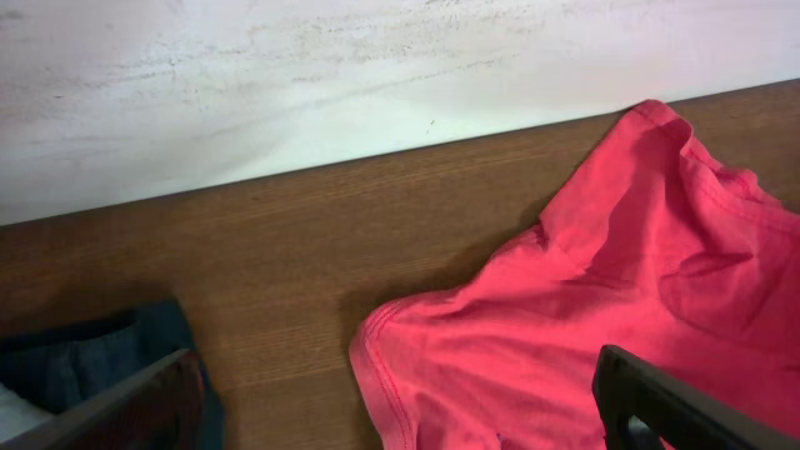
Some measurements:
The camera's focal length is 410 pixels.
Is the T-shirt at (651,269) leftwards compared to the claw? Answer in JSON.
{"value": false}
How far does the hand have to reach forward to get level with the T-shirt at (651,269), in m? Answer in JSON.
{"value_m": 0.174}
